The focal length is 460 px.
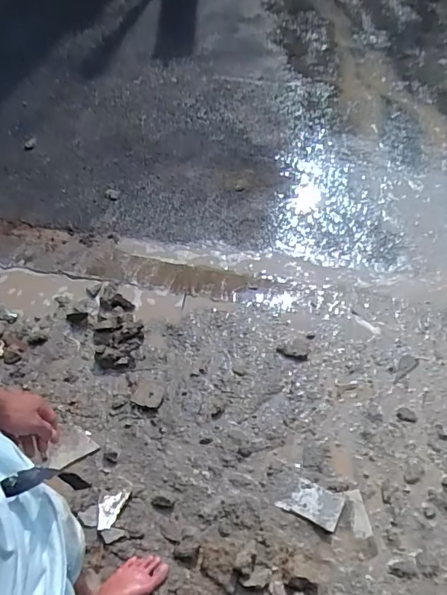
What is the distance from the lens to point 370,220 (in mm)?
2017

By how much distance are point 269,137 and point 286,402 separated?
1.39 meters

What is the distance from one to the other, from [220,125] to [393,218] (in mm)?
1041

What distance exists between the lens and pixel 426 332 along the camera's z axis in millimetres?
1676

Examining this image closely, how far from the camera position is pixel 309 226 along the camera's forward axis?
199.4 centimetres

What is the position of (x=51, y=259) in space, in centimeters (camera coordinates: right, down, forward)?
(-70.9, -15.7, 188.3)

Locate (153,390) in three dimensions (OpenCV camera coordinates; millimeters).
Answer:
(-230, 307, 1512)

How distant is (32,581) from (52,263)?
1520 millimetres

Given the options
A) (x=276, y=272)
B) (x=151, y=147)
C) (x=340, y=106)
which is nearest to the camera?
(x=276, y=272)

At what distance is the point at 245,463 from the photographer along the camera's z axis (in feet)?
4.47

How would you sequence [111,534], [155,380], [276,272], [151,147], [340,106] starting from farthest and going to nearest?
[340,106]
[151,147]
[276,272]
[155,380]
[111,534]

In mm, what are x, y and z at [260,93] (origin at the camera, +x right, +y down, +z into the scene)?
(206, -1142, 2559)

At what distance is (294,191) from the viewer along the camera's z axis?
2.12m

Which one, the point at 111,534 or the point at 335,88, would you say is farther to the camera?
the point at 335,88

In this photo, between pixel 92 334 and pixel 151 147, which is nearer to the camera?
pixel 92 334

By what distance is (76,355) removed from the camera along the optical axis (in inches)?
63.91

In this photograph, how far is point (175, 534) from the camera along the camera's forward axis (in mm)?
1253

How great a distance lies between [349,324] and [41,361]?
1116 mm

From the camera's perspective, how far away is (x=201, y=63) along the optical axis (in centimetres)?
254.7

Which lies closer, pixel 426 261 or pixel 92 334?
pixel 92 334

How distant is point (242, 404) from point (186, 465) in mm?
258

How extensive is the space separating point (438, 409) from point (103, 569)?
1109 millimetres

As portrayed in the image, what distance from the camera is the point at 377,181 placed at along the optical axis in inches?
85.03
